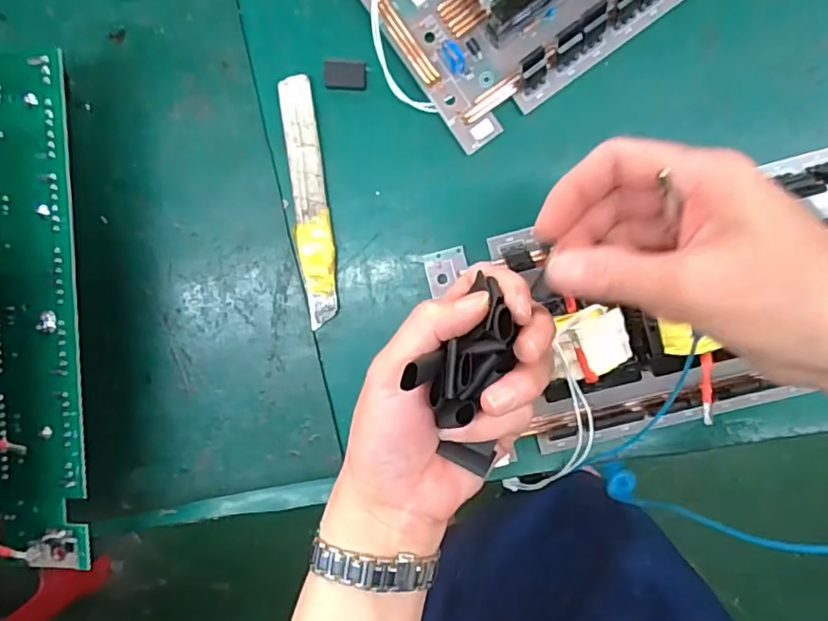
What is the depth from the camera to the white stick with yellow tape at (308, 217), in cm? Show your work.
Opposite edges: (290, 75), (325, 322)
Real size across the line of sight ≈ 15.5 cm
Size in pixels = sqrt((325 - 290)^2 + (322 - 75)^2) = 249 px
Focal length ≈ 590 px
Depth = focal length * real size / size in pixels = 590 * 15.5 / 249 = 36.7 cm
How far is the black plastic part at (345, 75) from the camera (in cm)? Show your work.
Opposite edges: (323, 75), (366, 75)
Real size across the line of sight ≈ 2.6 cm
Size in pixels = 366 - 323 = 43 px
Depth = focal length * real size / size in pixels = 590 * 2.6 / 43 = 35.7 cm
